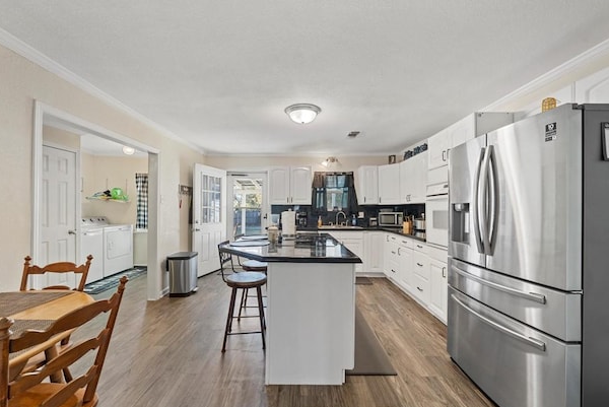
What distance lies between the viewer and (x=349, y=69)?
242 cm

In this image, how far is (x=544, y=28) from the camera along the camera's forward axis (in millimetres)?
1881

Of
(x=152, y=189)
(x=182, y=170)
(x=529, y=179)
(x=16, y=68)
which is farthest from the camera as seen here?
(x=182, y=170)

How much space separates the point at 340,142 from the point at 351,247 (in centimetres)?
194

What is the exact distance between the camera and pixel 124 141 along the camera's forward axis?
11.0 ft

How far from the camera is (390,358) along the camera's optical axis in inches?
99.5

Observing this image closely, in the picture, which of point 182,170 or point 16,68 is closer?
point 16,68

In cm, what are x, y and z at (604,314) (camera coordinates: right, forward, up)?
(154, 152, -57)

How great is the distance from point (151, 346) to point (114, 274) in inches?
133

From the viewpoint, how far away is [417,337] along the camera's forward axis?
9.72 feet

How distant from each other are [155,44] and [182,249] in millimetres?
3763

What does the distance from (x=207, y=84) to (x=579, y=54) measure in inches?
115

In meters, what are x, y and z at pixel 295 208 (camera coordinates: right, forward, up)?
(-0.19, 6.22, -0.11)

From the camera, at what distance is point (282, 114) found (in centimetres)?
353

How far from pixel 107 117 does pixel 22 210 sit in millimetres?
1336

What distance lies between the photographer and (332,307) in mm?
2161

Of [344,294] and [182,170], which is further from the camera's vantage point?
[182,170]

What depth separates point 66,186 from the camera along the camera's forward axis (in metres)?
4.02

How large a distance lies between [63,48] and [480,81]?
3309mm

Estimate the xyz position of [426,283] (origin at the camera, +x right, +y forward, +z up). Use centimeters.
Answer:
(151, 366, -99)

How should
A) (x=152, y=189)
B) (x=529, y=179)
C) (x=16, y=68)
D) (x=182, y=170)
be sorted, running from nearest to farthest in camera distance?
(x=529, y=179) < (x=16, y=68) < (x=152, y=189) < (x=182, y=170)

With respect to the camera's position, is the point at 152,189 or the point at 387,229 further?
the point at 387,229

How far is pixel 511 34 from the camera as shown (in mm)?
1930
